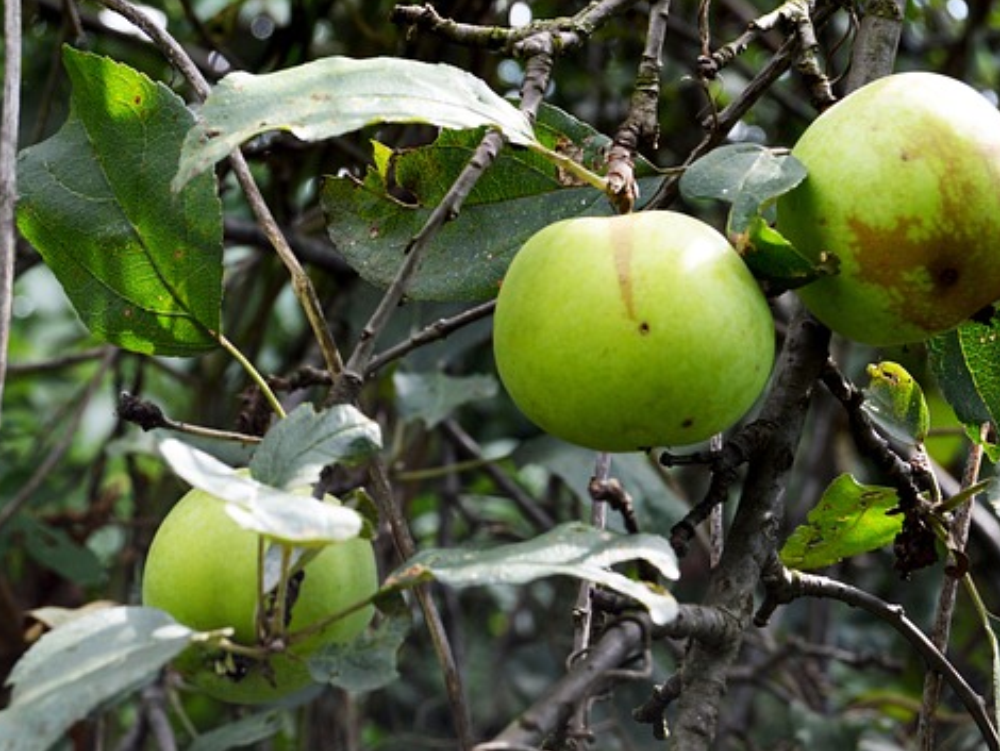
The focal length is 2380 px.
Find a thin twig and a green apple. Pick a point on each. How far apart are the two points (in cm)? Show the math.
Thin twig: pixel (950, 605), depth ≈ 63.5 cm
Green apple: pixel (632, 332), depth ≈ 52.0 cm
Offset in the image plane ≈ 11.4 cm
Depth offset = 63.5 - 52.0 = 11.5 cm
Straight-line distance = √(offset in the image plane² + depth offset²) = √(11.4² + 11.5²) = 16.2 cm
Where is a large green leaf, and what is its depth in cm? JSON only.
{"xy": [345, 105], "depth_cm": 52.3}
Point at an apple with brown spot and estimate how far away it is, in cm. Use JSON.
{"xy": [915, 209], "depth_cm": 54.3}
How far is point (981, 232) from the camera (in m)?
0.548
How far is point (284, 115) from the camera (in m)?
0.519
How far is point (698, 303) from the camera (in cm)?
52.4
